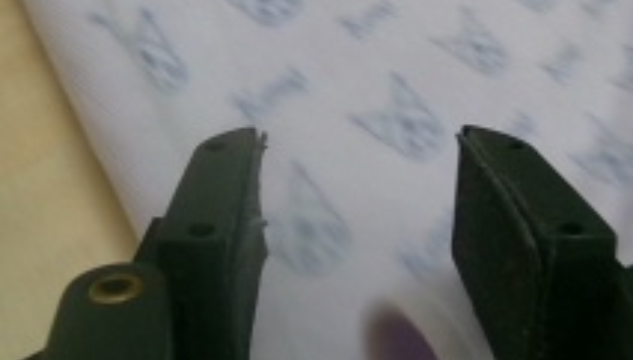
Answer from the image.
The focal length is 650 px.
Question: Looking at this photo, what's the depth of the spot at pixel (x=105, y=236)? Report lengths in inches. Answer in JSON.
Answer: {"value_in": 5.8}

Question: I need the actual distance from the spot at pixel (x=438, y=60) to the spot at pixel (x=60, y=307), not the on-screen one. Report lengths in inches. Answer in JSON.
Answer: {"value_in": 6.9}

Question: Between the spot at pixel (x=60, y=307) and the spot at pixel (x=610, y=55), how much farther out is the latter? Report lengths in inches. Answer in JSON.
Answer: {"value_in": 7.5}

